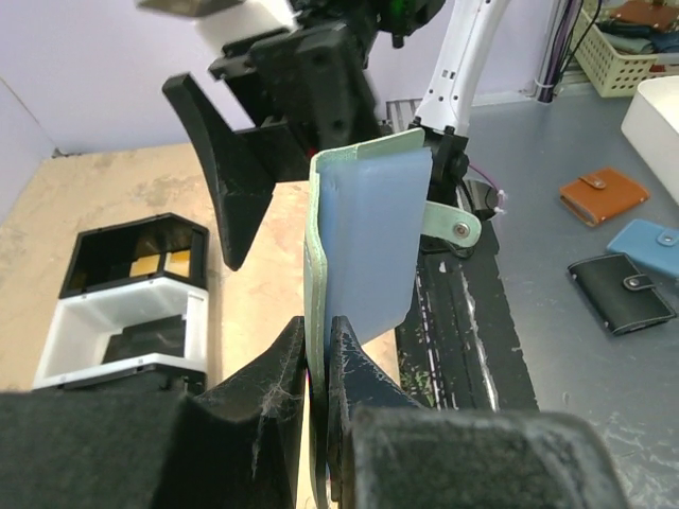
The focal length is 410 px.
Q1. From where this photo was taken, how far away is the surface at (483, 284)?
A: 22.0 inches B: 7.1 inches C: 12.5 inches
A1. A

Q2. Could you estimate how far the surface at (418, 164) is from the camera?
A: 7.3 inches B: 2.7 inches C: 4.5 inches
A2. A

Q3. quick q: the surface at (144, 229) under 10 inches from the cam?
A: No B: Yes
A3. A

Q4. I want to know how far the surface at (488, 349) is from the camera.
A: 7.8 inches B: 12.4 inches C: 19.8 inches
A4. C

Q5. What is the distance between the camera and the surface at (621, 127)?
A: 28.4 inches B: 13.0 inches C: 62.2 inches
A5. A

